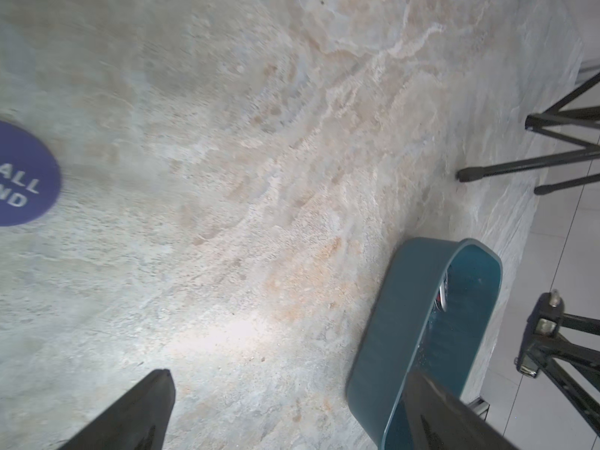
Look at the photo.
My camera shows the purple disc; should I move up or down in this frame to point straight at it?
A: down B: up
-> B
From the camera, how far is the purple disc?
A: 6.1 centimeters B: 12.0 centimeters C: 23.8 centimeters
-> B
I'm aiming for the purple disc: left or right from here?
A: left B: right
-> A
